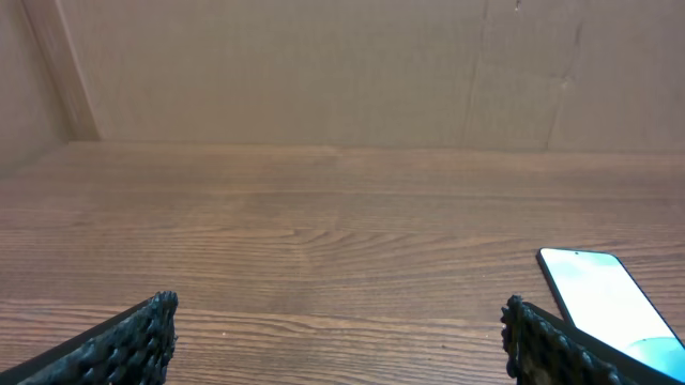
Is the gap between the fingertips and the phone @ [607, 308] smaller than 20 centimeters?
No.
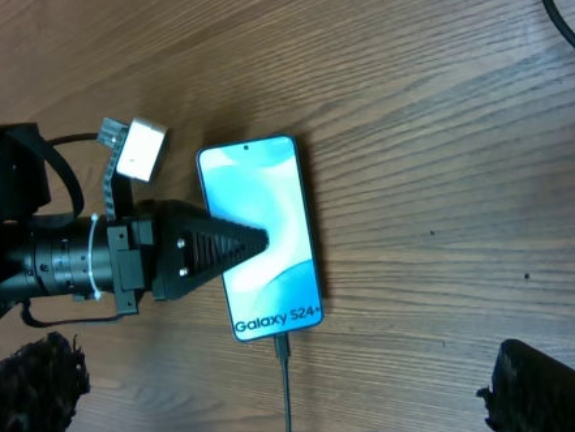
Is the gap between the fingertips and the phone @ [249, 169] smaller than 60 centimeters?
Yes.
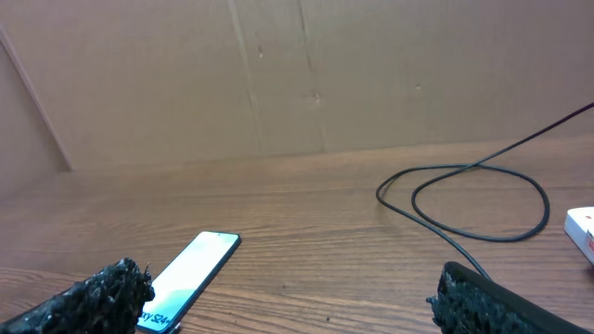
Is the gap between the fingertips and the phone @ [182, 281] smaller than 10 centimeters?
No.
